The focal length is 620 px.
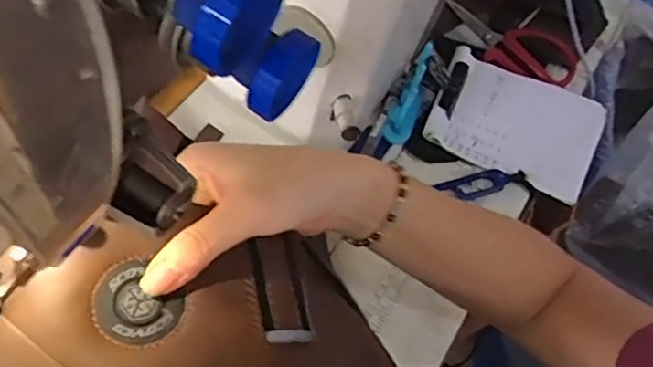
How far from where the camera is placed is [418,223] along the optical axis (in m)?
0.361

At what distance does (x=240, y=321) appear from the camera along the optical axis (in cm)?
28.3

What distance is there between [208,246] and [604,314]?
0.856ft

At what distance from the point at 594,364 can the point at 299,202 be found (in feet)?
0.696

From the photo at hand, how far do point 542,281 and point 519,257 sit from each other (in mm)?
29

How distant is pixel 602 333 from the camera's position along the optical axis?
376mm

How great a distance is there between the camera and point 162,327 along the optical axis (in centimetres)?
27.5

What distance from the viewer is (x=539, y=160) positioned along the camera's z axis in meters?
0.532

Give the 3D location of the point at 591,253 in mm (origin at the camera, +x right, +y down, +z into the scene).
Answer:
(260, 69, 609)

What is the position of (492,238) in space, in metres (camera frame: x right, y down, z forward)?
(0.107, 0.036, 0.400)

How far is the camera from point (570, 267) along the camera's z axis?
1.423ft

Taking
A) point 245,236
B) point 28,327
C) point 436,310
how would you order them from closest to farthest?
point 28,327 → point 245,236 → point 436,310

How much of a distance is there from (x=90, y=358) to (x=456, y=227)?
221mm

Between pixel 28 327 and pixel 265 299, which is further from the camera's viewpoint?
pixel 265 299

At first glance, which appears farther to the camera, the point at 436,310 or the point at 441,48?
the point at 441,48

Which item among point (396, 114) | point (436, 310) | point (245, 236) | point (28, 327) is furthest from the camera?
point (396, 114)

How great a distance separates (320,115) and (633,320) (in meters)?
0.256

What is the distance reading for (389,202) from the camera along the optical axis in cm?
34.1

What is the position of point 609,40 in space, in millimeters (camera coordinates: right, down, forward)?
(283, -143, 618)

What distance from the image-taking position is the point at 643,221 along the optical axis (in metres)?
0.581

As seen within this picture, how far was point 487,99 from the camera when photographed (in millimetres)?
549

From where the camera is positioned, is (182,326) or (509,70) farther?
(509,70)

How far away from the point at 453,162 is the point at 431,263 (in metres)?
0.166
